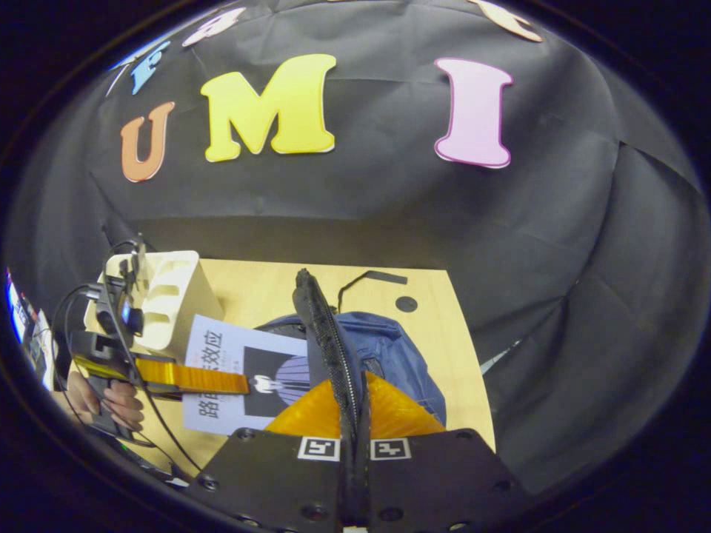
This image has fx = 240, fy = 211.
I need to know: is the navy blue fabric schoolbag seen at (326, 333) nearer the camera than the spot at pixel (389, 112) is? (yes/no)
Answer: yes
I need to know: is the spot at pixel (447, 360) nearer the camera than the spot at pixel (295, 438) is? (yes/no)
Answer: no
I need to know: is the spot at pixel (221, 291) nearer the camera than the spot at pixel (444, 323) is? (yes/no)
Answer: no
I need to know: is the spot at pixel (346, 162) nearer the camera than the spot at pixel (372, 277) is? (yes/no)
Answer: yes
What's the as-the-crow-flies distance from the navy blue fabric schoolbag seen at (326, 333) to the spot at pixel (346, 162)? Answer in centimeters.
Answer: About 47.8 cm apart.
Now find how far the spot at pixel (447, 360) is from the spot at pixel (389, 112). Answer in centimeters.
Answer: They're about 59.5 cm apart.
